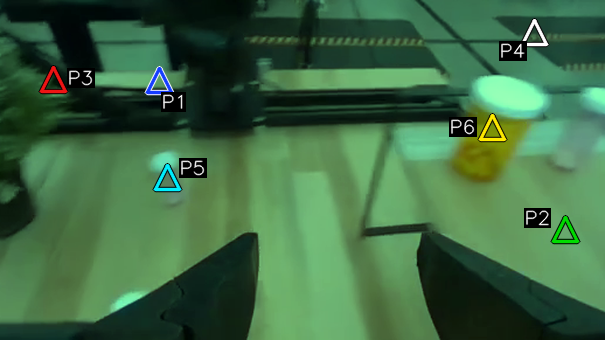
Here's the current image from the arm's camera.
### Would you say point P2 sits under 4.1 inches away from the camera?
No

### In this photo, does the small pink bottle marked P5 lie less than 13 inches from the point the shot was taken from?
No

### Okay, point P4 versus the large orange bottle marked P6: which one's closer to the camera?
The large orange bottle marked P6

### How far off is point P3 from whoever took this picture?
Roughly 18.7 inches

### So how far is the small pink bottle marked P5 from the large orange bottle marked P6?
Roughly 12.8 inches

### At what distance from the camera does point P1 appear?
Roughly 25.9 inches

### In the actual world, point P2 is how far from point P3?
Roughly 22.1 inches

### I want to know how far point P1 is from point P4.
Roughly 138.3 inches

